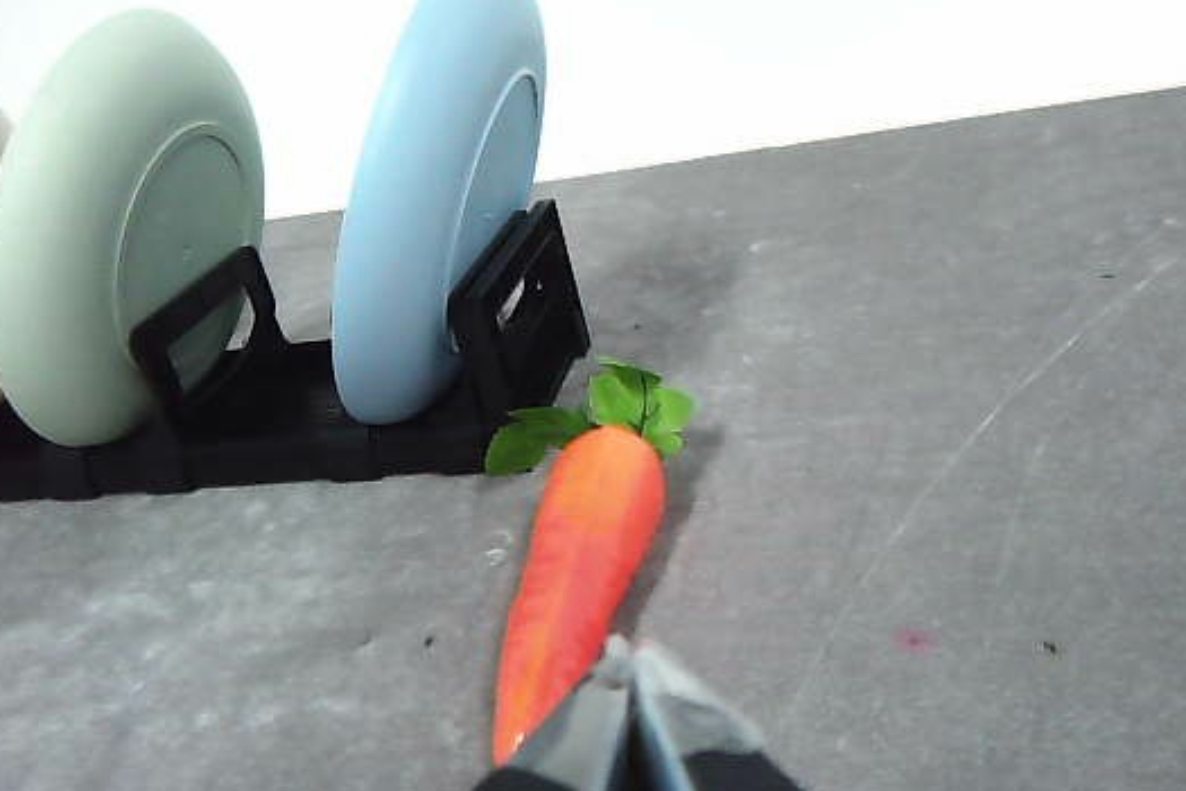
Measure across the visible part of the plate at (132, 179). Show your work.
True span ≈ 16.9 cm
Edge pixels: (5, 394), (217, 52)
Span in pixels = sqrt((217 - 5)^2 + (394 - 52)^2) = 402 px
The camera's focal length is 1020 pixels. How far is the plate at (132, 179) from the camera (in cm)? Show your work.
Distance from the camera = focal length * true span / span in pixels = 1020 * 16.9 / 402 = 42.9 cm
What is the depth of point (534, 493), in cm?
41.2
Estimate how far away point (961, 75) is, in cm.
68.3
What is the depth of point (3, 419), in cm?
54.0
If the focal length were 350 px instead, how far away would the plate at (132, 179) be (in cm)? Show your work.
Distance from the camera = focal length * true span / span in pixels = 350 * 16.9 / 402 = 14.7 cm
